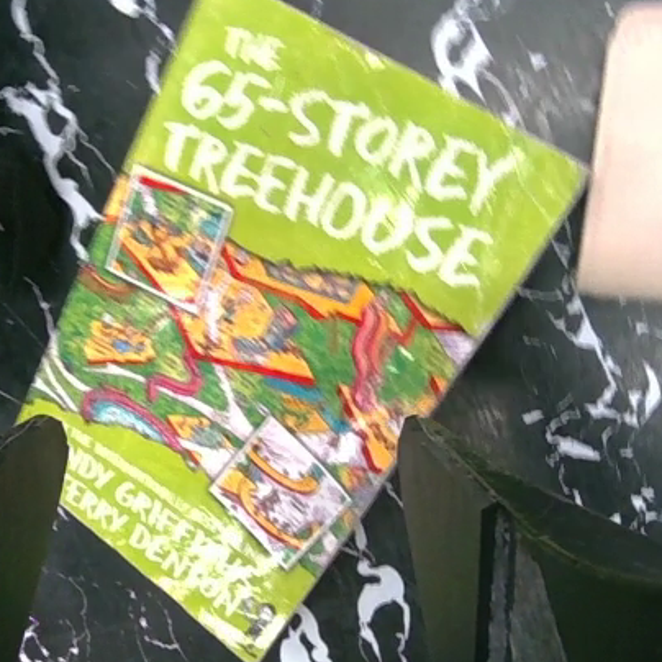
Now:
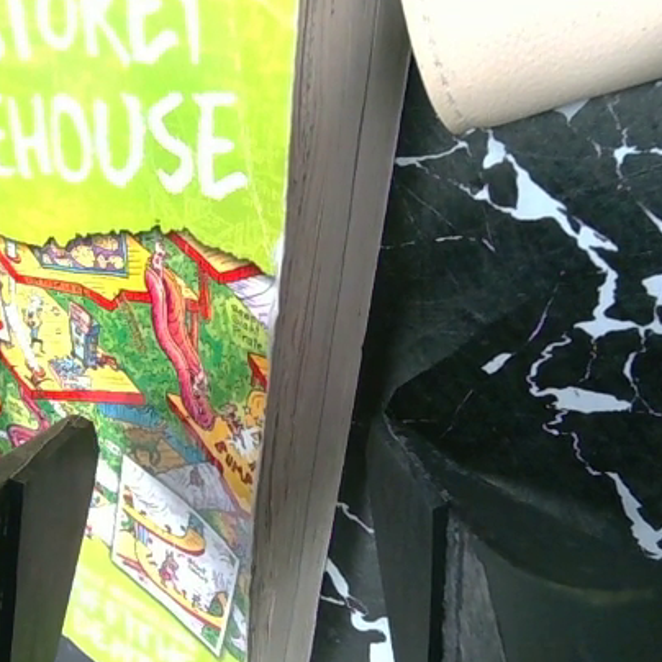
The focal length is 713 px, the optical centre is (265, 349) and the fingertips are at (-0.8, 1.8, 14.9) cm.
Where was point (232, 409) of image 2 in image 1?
[397, 403]
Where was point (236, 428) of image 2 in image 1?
[395, 415]
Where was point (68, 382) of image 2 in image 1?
[242, 355]
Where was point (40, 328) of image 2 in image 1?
[236, 313]
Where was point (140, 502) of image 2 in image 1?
[266, 450]
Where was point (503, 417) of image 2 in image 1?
[523, 448]
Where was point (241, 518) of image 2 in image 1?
[371, 473]
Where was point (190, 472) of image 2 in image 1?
[331, 437]
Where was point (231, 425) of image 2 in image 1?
[391, 412]
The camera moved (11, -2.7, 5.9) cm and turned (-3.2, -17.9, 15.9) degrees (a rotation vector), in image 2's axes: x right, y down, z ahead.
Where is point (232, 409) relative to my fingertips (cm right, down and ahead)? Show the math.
Match in image 1: (397, 403)
Lens distortion: small
Without the rotation = (397, 403) rotated by (3.2, 17.9, -15.9) degrees = (653, 291)
Shift in x = 653 − 232 = 421 px
Pixels from centre = 653 − 265 = 388 px
Depth = (focal length × move right − pixels from centre × move ahead) / shift = (713 × 11 − 388 × 5.9) / 421 = (7843 − 2289.2) / 421 = 5553.8 / 421 = 13.2 cm
Right of the camera = (x − centre x) × depth / focal length = (232 − 265) × 13.2 / 713 = -0.6 cm
Down from the camera = (y − centre y) × depth / focal length = (409 − 349) × 13.2 / 713 = 1.1 cm
Offset = (right, down, depth) − fingertips = (-0.6, 1.1, 13.2) − (-0.8, 1.8, 14.9) = (0.2, -0.7, -1.7) cm
Would closing now pinch that exact spot? maybe
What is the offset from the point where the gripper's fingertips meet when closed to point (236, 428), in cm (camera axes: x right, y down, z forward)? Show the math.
Match in image 1: (395, 415)
Lens distortion: small
Without the rotation = (395, 415) rotated by (3.2, 17.9, -15.9) degrees = (654, 305)
Shift in x = 654 − 236 = 418 px
Pixels from centre = 654 − 265 = 389 px
Depth = (focal length × move right − pixels from centre × move ahead) / shift = (713 × 11 − 389 × 5.9) / 418 = (7843 − 2295.1) / 418 = 5547.9 / 418 = 13.3 cm
Right of the camera = (x − centre x) × depth / focal length = (236 − 265) × 13.3 / 713 = -0.5 cm
Down from the camera = (y − centre y) × depth / focal length = (428 − 349) × 13.3 / 713 = 1.5 cm
Offset = (right, down, depth) − fingertips = (-0.5, 1.5, 13.3) − (-0.8, 1.8, 14.9) = (0.3, -0.3, -1.6) cm
Would closing now pinch that exact spot? maybe
